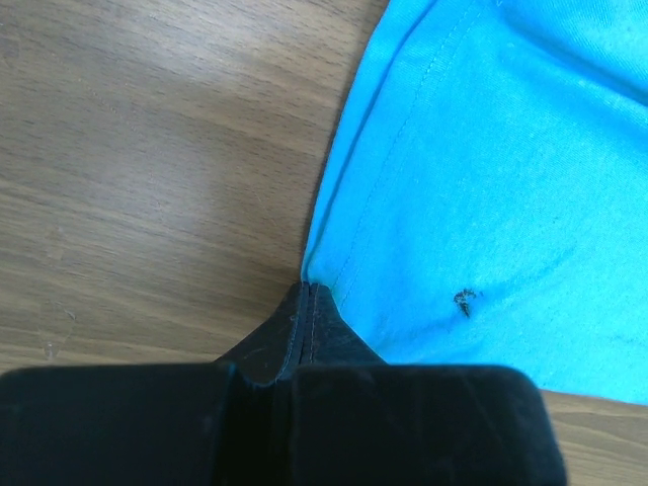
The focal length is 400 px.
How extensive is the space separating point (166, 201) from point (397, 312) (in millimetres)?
96

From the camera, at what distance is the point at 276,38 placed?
12.0 centimetres

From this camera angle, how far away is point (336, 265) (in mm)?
150

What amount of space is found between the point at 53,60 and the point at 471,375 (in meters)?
0.138

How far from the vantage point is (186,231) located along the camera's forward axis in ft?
0.449

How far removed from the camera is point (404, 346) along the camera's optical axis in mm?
165

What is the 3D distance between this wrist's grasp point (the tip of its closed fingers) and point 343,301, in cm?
1.4

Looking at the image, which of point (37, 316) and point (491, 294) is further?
point (491, 294)

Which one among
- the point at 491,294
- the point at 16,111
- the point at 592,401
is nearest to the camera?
the point at 16,111

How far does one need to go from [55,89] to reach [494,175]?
14.8 centimetres

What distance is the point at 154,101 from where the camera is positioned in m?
0.121

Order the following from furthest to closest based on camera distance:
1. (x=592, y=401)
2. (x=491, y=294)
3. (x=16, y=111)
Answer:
1. (x=592, y=401)
2. (x=491, y=294)
3. (x=16, y=111)

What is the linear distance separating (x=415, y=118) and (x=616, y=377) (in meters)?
0.165

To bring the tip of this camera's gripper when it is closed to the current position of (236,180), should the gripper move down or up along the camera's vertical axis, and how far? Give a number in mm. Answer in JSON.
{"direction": "up", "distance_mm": 39}

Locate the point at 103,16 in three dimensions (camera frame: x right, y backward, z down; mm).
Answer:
(-63, -111, -66)

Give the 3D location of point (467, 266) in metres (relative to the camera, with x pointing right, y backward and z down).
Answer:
(0.056, -0.159, 0.007)

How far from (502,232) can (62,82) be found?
159mm

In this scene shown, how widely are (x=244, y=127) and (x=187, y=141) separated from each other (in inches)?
0.74

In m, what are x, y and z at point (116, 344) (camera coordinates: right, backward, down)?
(-0.079, -0.148, 0.036)

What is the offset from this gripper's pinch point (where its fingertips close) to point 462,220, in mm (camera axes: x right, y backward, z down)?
(58, -2, -27)

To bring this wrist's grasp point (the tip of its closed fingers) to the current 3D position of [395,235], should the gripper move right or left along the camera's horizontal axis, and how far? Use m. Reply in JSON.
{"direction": "right", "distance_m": 0.032}

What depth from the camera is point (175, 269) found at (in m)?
0.141

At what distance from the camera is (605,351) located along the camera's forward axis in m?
0.186

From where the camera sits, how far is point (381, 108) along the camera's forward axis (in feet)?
0.434

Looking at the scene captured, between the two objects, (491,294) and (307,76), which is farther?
(491,294)

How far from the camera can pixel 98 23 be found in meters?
0.112

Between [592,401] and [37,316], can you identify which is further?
[592,401]
